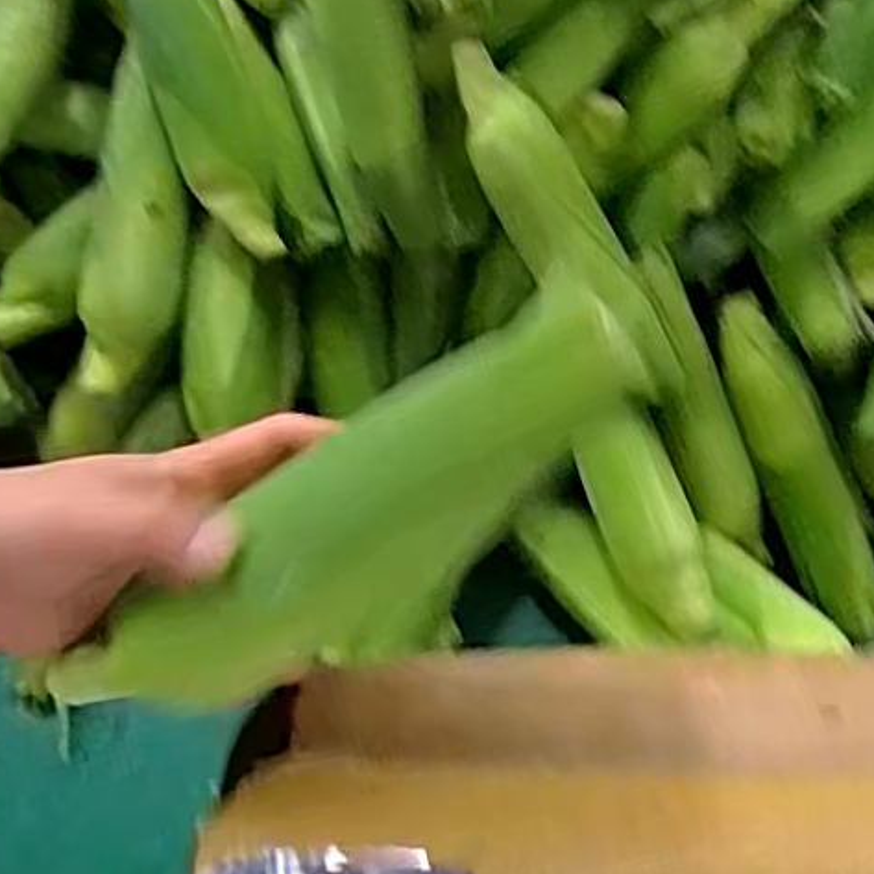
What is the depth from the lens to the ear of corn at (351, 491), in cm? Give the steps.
Edge pixels: (57, 704), (600, 301)
Real size parallel to the image plane ~ 21.9 cm
Apparent size = sqrt((600 - 57)**2 + (704 - 301)**2) = 676 px
Focal length ~ 1060 px
Distance from the camera = focal length * real size / apparent size = 1060 * 21.9 / 676 = 34.3 cm
